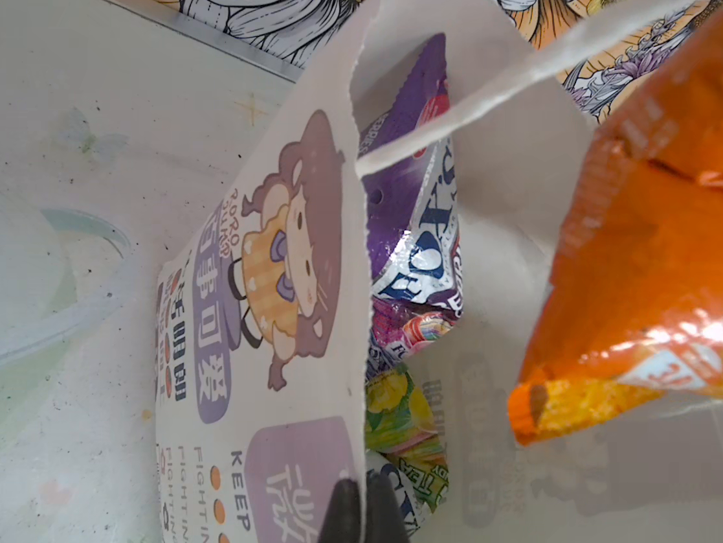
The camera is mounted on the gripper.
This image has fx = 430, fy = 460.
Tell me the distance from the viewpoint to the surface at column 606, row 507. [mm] approx. 191 mm
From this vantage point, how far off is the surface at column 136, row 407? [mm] approx. 289 mm
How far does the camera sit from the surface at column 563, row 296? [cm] approx. 9.1 cm
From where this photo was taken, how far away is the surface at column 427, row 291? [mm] approx. 185 mm
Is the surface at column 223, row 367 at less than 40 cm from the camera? yes
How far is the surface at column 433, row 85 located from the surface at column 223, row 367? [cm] approx. 13.4 cm
